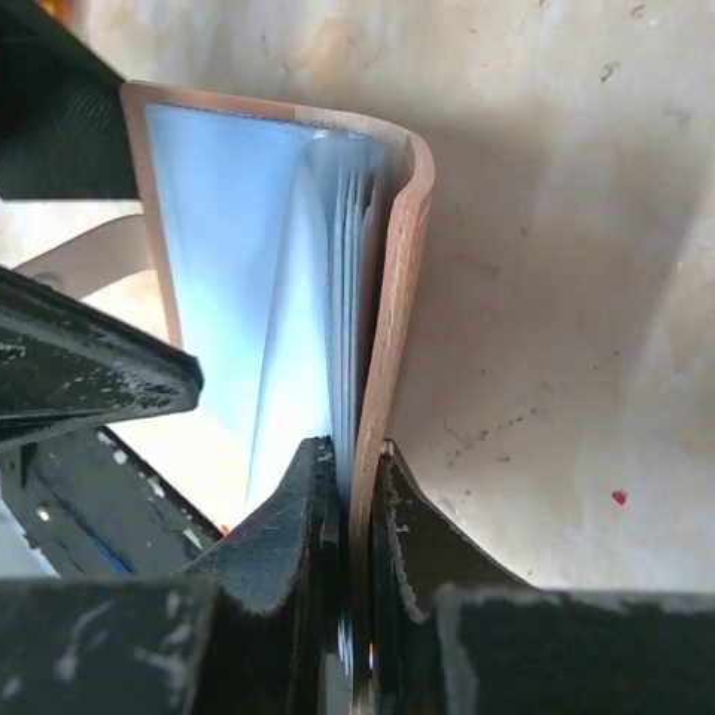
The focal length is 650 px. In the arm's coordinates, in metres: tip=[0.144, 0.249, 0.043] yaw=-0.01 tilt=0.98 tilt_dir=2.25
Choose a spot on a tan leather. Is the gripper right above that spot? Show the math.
Tan leather: pixel (405, 145)
Spot straight below the gripper: (440, 424)
Gap right in the image ≈ 0.015 m, ignoring height (the point only appears left of the landing spot because of the viewpoint)
Gap up in the image ≈ 0.066 m
Image right, in the arm's axes = (cos(yaw), sin(yaw)) = (cos(-0.01), sin(-0.01)) = (1.000, -0.010)
Image up, in the arm's axes = (-sin(yaw), cos(yaw)) = (0.010, 1.000)
Move = gap right × image right + gap up × image up = 0.015 × (1.000, -0.010) + 0.066 × (0.010, 1.000) = (0.016, 0.066) m
Goal = tip + move = (0.144, 0.249) + (0.016, 0.066) = (0.160, 0.315) m
Length of the move = √(0.016² + 0.066²) = 0.068 m
Lined up (within 0.02 m)? 0.068 ≥ 0.02, so no
